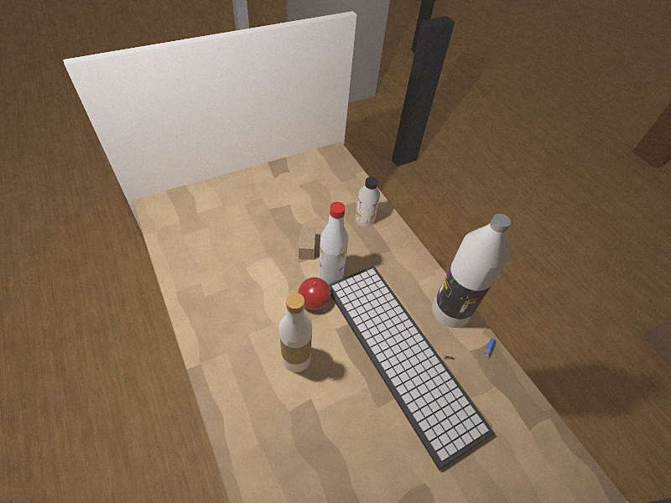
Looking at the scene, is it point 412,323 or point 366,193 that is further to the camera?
point 366,193

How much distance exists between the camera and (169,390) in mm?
1452

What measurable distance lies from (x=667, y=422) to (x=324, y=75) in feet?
5.414

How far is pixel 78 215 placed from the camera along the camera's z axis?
1.896 metres

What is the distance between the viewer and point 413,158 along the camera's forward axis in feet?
7.377

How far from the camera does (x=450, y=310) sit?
2.944 ft

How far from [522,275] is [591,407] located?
57.5 centimetres

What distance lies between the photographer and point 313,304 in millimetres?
907

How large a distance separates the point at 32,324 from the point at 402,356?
4.717 feet

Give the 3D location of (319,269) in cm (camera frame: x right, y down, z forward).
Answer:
(-3.8, 4.2, 98.5)

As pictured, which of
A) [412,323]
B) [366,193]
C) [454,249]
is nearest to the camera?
[412,323]

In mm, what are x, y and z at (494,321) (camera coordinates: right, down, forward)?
(638, 281, 1700)

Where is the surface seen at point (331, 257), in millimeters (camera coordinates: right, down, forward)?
(-8, 14, 909)

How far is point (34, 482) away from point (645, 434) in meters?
1.979

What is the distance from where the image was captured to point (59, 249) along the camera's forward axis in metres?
1.777

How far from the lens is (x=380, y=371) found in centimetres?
85.7

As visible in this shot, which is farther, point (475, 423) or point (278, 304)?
point (278, 304)

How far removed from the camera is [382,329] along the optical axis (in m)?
0.910

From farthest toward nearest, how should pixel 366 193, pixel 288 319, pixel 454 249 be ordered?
pixel 454 249 → pixel 366 193 → pixel 288 319

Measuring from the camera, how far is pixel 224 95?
3.338ft

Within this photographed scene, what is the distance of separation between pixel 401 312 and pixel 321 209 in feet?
1.204

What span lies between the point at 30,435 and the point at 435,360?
4.294 feet
